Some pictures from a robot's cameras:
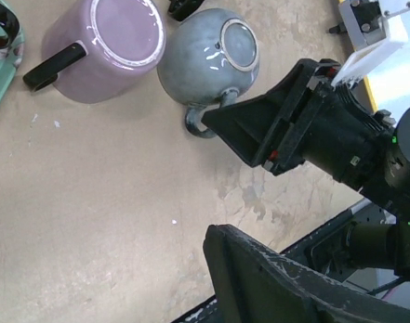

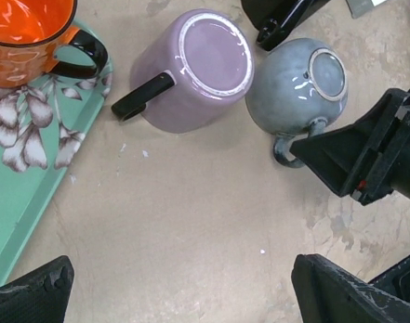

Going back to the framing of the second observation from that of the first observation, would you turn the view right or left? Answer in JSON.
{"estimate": "left"}
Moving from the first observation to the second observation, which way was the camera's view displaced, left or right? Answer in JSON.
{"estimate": "left"}
